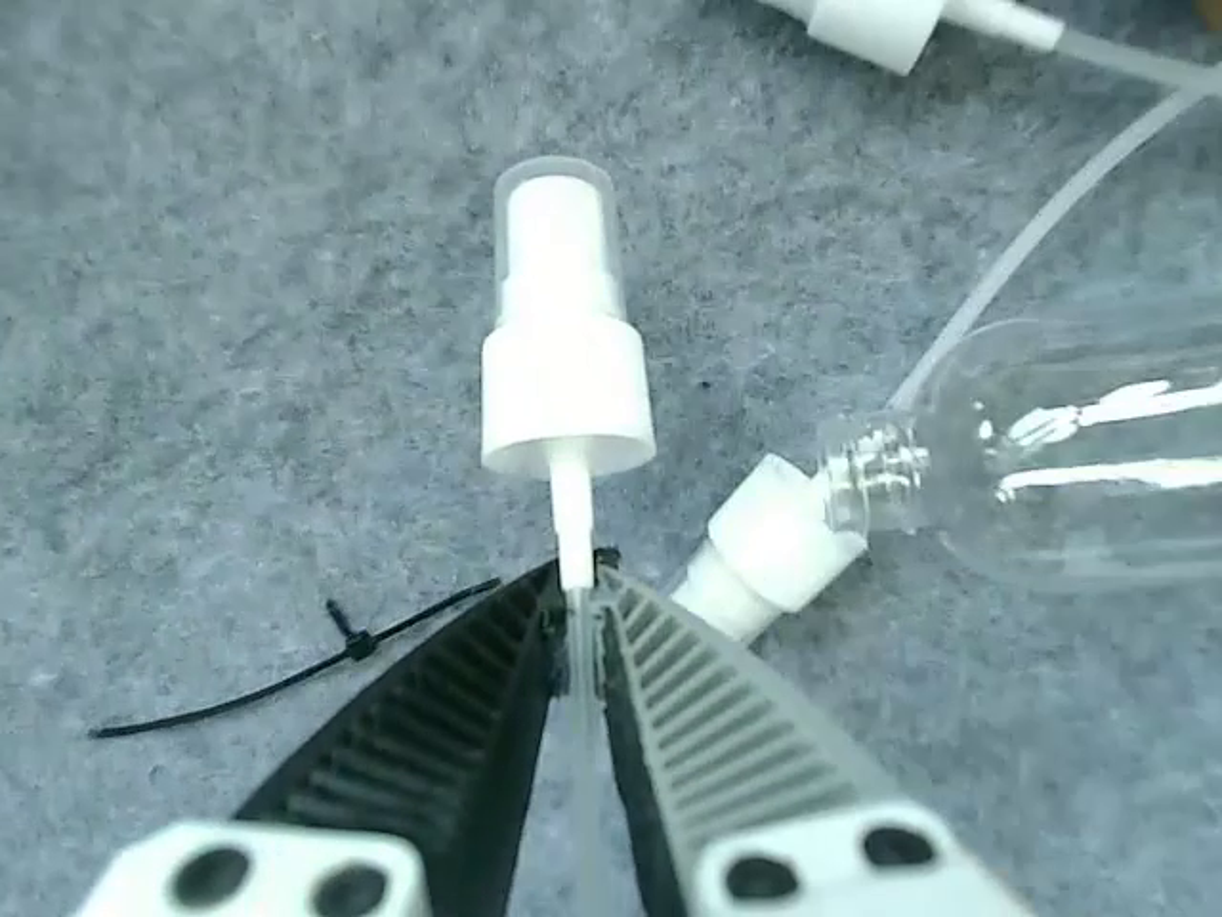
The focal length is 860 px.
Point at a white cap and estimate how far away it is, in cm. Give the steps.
Pixel: (770, 554)
Edges: (716, 512), (812, 596)
Span in pixels = sqrt((812 - 716)**2 + (596 - 512)**2) = 128 px
True span ~ 2.1 cm
Depth = focal length * true span / span in pixels = 860 * 2.1 / 128 = 14.1 cm
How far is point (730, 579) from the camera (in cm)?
14.5
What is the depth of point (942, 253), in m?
0.14
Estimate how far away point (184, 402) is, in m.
0.17
